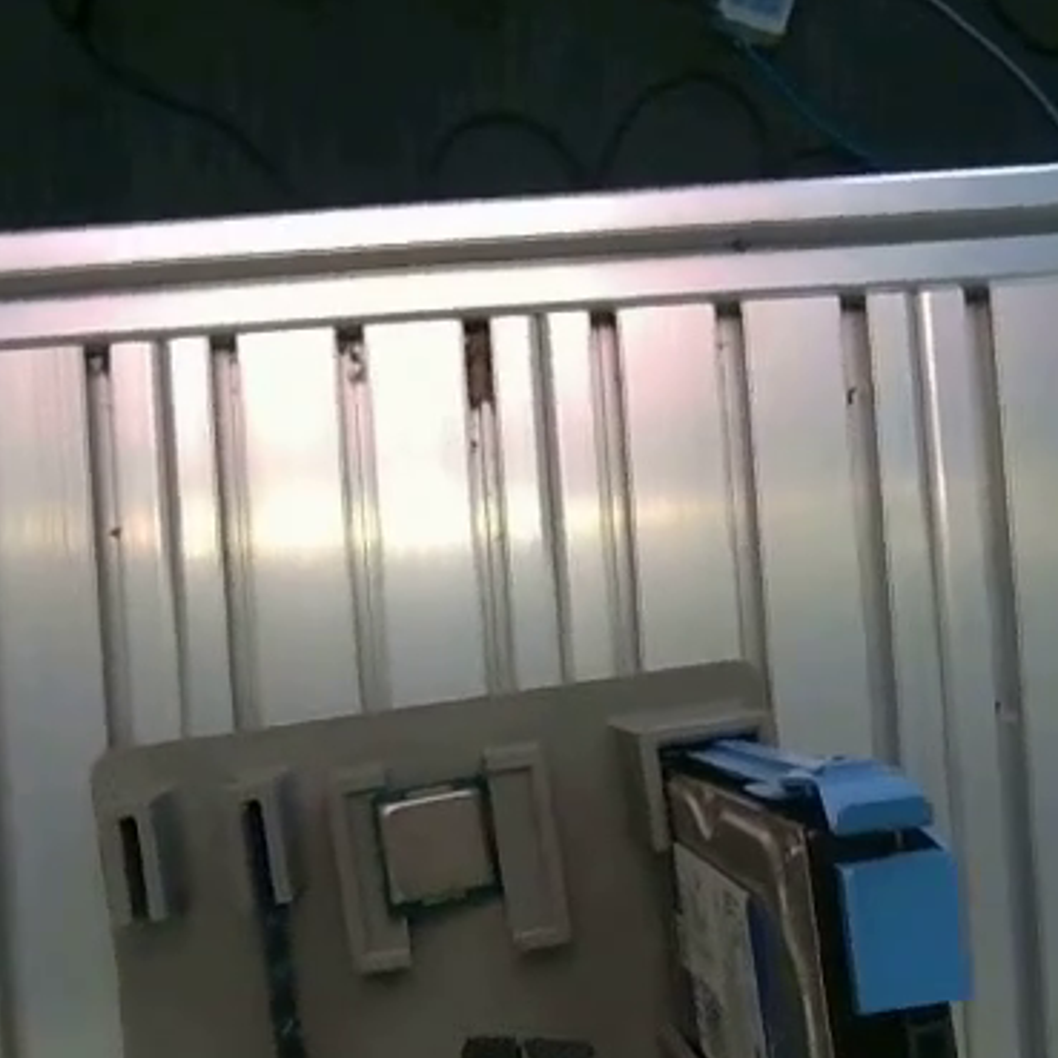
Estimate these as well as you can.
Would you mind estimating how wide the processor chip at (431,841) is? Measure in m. 0.033 m
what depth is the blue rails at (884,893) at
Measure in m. 0.195 m
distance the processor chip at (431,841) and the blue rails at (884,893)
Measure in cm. 16.3 cm
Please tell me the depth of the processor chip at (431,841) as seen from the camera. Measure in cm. 33.7 cm
